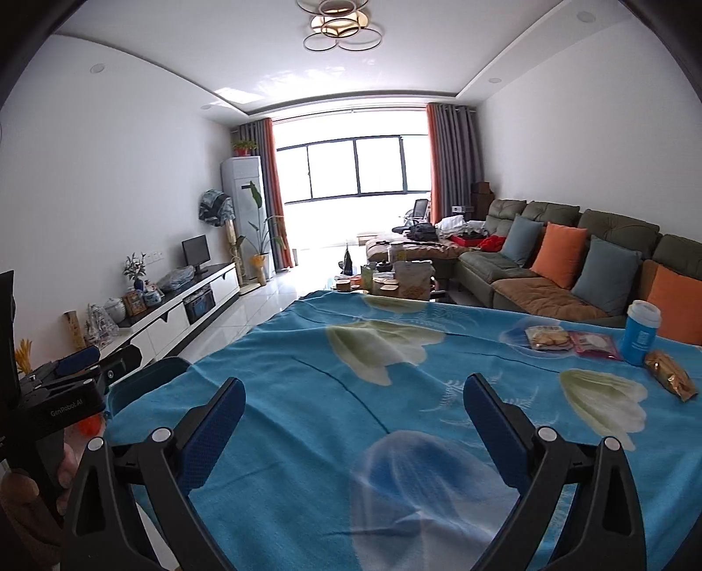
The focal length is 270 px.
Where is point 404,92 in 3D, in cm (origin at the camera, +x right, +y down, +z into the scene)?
(69.0, -283.6, 275.0)

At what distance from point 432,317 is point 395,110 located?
4.04 m

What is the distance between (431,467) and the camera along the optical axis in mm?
170

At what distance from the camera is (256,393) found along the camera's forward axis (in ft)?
0.87

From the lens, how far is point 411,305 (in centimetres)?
43.6

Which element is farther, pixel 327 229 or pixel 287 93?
pixel 327 229

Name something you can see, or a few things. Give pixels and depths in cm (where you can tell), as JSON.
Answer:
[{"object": "pink wrapper", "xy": [594, 345]}, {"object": "golden wrapper", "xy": [671, 380]}, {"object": "blue flowered cloth", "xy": [306, 387], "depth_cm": 27.5}, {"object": "biscuit packet", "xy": [546, 337], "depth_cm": 28.9}, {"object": "grey sofa", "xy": [486, 268], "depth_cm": 176.1}, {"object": "blue cup", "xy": [642, 333]}]

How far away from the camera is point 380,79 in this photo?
236.8 cm

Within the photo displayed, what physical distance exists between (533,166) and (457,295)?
165.1cm

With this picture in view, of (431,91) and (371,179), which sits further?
(371,179)

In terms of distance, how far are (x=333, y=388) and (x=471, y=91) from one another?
12.551ft

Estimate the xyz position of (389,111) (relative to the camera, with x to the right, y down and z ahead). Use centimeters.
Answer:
(57.2, -304.9, 345.4)

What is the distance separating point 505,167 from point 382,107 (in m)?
1.93

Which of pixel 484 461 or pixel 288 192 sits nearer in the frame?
pixel 484 461

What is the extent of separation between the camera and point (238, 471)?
0.17 metres

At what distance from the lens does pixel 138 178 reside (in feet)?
5.29

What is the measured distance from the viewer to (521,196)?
240.8cm

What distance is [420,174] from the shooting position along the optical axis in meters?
4.42
